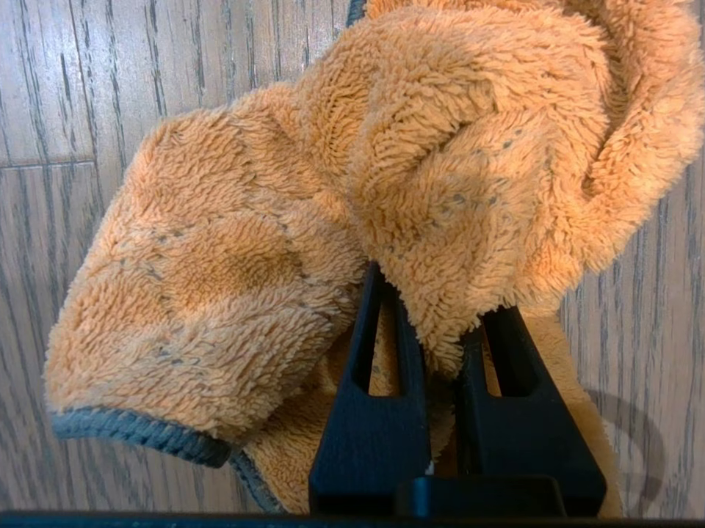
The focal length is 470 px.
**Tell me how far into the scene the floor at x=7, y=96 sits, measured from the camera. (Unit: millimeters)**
137 mm

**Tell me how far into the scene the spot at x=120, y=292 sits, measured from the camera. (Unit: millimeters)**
118 mm

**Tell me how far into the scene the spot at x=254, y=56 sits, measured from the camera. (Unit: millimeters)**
134 mm

